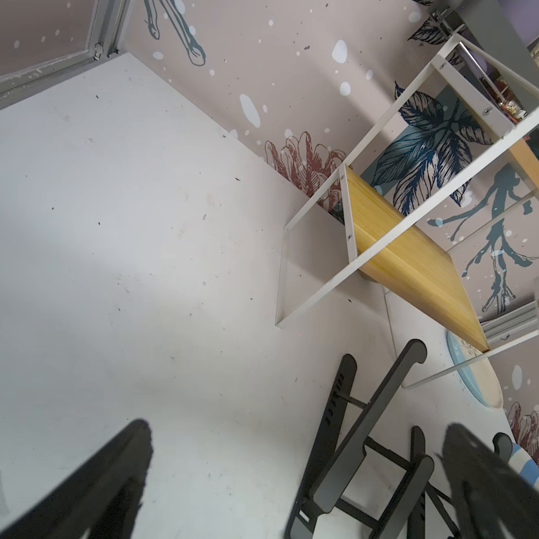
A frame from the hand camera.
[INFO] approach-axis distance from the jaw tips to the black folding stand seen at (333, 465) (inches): 5
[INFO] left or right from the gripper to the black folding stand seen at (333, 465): right
